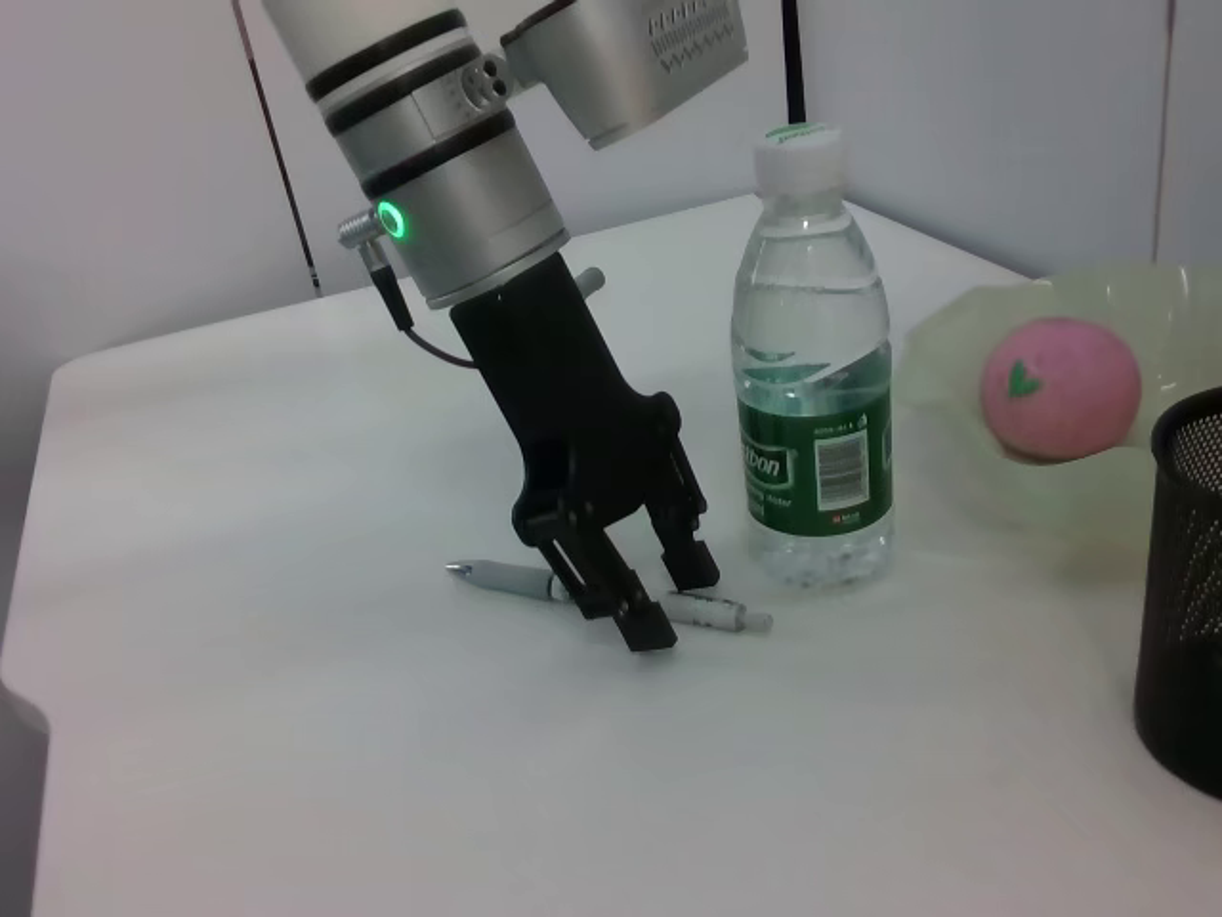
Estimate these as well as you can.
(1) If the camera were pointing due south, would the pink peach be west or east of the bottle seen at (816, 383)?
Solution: west
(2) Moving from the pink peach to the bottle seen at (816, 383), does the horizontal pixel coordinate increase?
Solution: no
